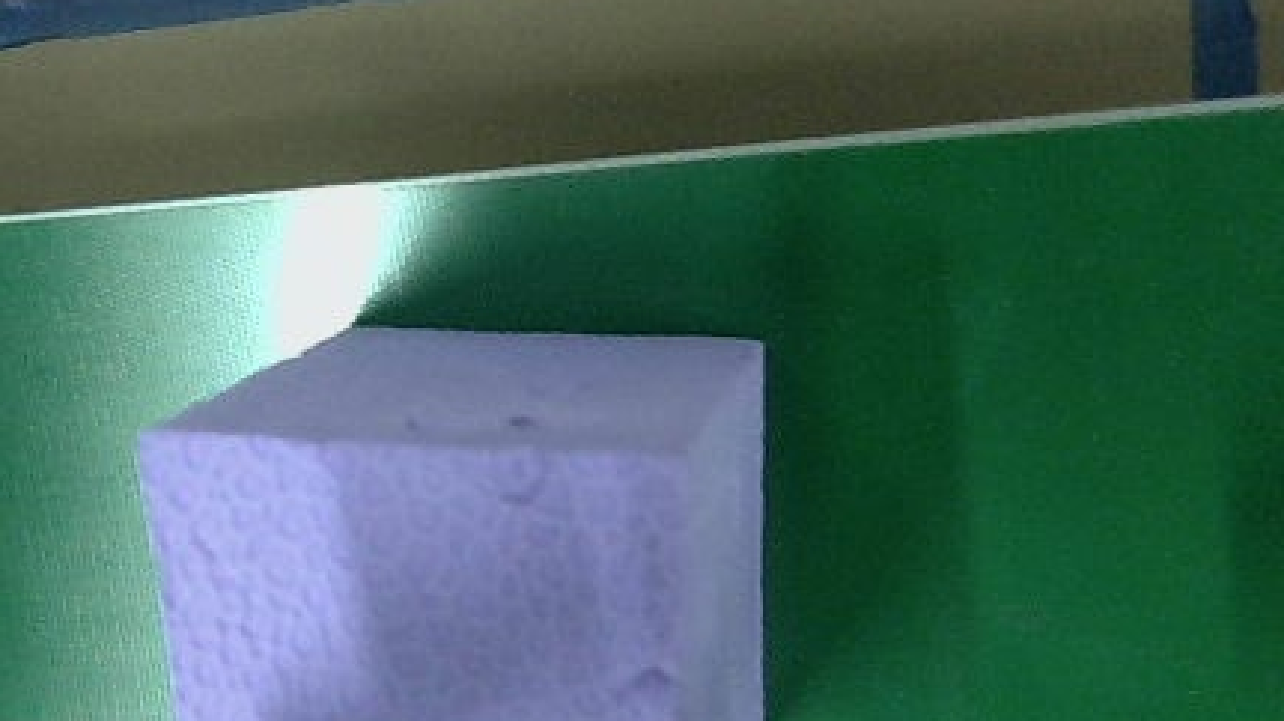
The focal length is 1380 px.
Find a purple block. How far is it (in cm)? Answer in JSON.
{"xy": [481, 653], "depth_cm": 14.5}
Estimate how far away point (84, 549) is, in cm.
20.9
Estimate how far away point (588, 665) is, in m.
0.142
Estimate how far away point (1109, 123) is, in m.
0.166
